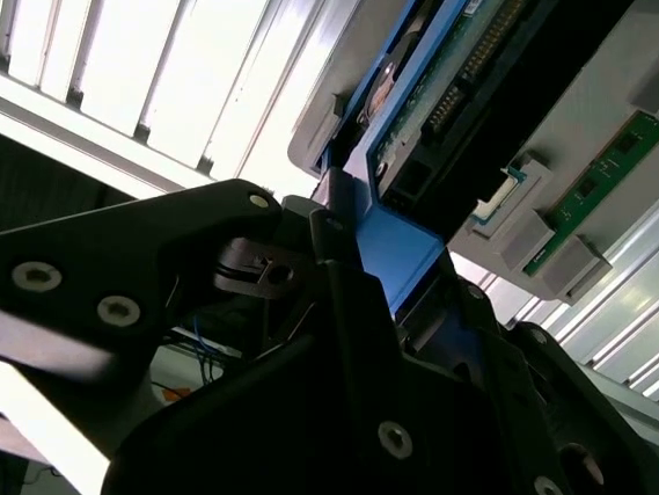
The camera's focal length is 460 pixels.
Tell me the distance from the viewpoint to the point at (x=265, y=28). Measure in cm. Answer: around 23.9 centimetres
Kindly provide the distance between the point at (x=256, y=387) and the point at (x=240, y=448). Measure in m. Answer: around 0.011 metres
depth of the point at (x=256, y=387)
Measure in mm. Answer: around 70 millimetres
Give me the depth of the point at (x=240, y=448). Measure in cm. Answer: around 6.1 centimetres
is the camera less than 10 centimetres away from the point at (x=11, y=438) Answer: yes
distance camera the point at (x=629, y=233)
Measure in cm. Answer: around 28.6 centimetres
